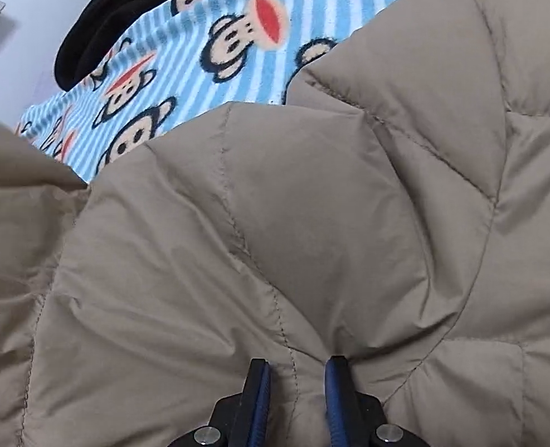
Prompt: Distance, the tan quilted puffer jacket at (472, 211) to the spot at pixel (260, 76)? Tell me briefly.
Response: The distance is about 16.4 cm.

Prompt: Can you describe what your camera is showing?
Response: A puffy, stitched taupe garment or cover fills most of the view in front of my gripper's two fingers, with a blue striped fabric printed with cartoon monkeys and part of a black object behind it.

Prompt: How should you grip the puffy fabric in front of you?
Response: I should gently pinch a loose fold of it and lift slowly so the fabric and stitching don't tear.

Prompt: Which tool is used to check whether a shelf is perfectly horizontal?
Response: A spirit level

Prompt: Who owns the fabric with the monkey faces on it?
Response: I can't tell who owns it from a photo.

